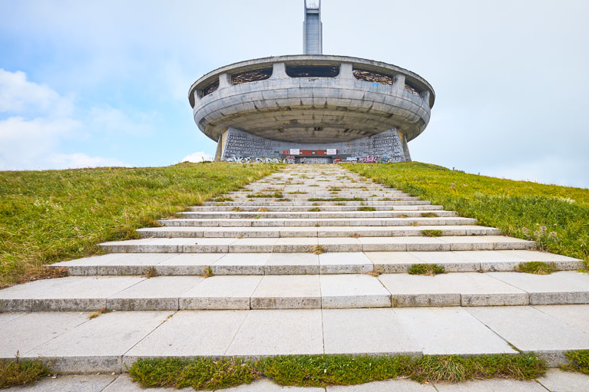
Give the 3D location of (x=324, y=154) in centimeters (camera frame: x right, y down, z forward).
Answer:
(416, -566, 3540)

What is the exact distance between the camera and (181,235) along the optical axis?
6.64 m

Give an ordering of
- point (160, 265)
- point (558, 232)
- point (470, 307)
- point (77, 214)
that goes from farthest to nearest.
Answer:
point (77, 214) > point (558, 232) > point (160, 265) > point (470, 307)

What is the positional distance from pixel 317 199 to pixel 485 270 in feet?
18.9

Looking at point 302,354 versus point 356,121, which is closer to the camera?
point 302,354

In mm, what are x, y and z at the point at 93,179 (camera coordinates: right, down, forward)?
(-8619, -767, 12072)

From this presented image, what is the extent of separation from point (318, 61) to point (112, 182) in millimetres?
22473

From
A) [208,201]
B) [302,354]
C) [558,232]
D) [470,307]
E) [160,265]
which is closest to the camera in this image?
[302,354]

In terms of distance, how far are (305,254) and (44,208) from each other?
25.0 ft

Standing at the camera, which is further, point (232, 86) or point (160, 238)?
point (232, 86)

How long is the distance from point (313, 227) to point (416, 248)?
99.6 inches

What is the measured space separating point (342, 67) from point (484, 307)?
27248 mm

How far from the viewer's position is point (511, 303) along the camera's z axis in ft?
11.3

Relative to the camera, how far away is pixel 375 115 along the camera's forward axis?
28364mm

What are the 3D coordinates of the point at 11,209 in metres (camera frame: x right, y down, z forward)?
(-7.60, 0.33, 7.75)

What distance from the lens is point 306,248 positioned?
537 centimetres

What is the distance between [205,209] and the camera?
8734mm

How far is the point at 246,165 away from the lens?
20581 mm

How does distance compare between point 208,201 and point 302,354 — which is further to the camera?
point 208,201

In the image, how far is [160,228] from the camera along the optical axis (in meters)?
7.04

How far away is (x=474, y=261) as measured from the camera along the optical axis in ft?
14.5

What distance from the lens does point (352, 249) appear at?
533 centimetres

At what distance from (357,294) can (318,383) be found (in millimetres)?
1372
